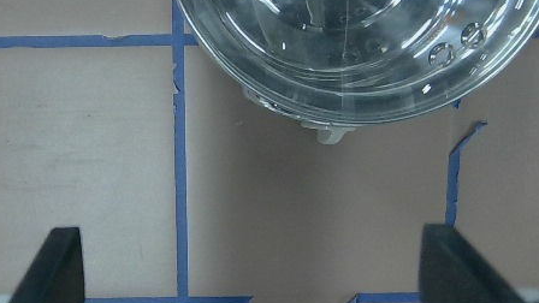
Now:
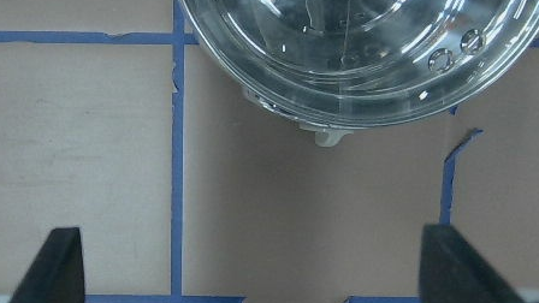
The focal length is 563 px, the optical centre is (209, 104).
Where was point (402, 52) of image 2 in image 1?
[402, 47]
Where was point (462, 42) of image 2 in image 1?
[463, 36]
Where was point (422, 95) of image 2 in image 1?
[426, 89]
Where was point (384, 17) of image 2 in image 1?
[384, 12]
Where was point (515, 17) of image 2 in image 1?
[517, 8]
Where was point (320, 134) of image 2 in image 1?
[322, 131]
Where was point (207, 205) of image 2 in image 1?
[211, 205]
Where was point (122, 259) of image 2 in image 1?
[128, 261]
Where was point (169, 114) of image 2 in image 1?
[170, 116]
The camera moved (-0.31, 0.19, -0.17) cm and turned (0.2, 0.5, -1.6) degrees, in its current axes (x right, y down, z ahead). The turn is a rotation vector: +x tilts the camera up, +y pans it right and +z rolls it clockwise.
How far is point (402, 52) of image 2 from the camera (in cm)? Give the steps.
Match in image 1: (402, 47)
Lens distortion: small
Without the rotation = (402, 47) rotated by (-0.2, -0.5, 1.6) degrees = (398, 54)
Shift in x = 398 − 402 = -4 px, too small to triangulate
Depth by eye ≈ 37.5 cm
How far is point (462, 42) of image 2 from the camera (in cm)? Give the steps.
Match in image 1: (463, 36)
Lens distortion: small
Without the rotation = (463, 36) rotated by (-0.2, -0.5, 1.6) degrees = (459, 45)
Shift in x = 459 − 462 = -3 px, too small to triangulate
Depth by eye ≈ 35.8 cm
